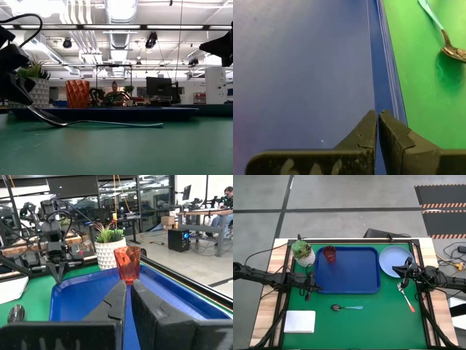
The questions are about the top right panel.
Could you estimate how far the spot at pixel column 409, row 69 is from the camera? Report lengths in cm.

18.5 centimeters

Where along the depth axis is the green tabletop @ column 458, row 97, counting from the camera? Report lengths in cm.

16.3 centimeters

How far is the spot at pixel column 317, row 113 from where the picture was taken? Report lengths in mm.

154 millimeters

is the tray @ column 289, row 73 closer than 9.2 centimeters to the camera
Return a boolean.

False

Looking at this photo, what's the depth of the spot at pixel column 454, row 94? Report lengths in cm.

16.5 centimeters

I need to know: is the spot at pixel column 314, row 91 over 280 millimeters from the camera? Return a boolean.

False

